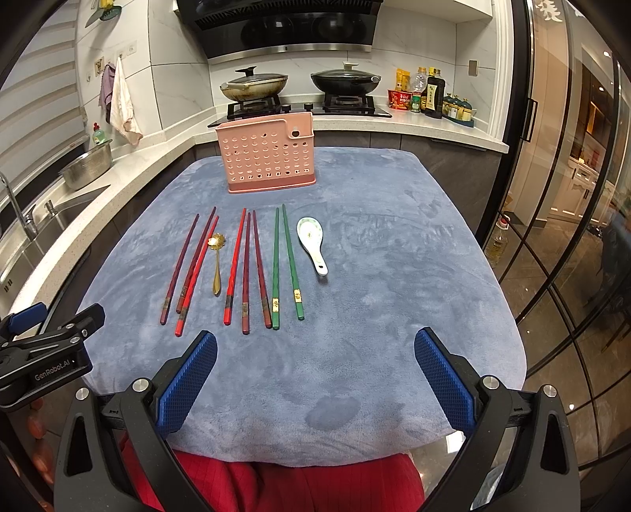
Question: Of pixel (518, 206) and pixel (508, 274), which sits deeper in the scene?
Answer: pixel (518, 206)

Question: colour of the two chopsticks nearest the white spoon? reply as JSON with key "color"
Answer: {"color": "green"}

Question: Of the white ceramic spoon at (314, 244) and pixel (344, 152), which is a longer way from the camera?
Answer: pixel (344, 152)

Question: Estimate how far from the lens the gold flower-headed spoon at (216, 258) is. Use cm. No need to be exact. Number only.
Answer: 34

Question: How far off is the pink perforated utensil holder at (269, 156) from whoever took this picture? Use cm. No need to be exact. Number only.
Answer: 43

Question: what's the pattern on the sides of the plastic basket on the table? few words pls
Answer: rows of small holes

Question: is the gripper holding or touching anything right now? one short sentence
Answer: No, the jaws are open and there's nothing between them.

